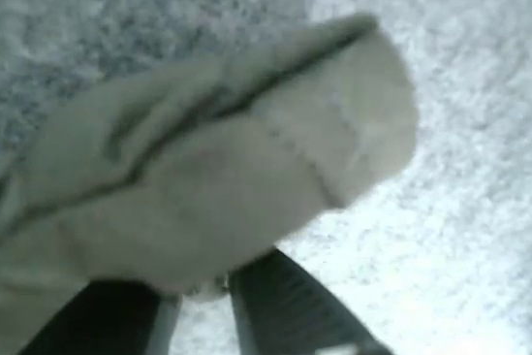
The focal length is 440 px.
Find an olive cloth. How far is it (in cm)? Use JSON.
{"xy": [174, 171], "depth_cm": 9.3}
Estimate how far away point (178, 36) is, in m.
0.089
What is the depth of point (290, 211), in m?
0.101
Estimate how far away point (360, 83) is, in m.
0.092
